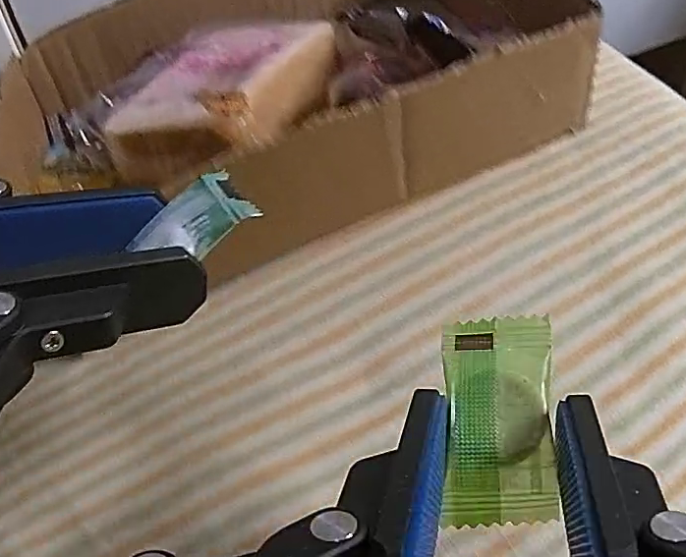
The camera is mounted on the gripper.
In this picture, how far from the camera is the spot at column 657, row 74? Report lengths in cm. 60.0 centimeters
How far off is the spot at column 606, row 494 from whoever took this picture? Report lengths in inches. 3.2 inches
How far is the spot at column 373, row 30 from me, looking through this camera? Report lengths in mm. 260 millimeters
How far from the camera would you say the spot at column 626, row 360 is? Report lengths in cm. 18.9 centimeters
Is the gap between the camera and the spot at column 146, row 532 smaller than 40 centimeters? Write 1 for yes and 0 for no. 1
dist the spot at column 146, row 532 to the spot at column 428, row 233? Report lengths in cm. 15.5 centimeters
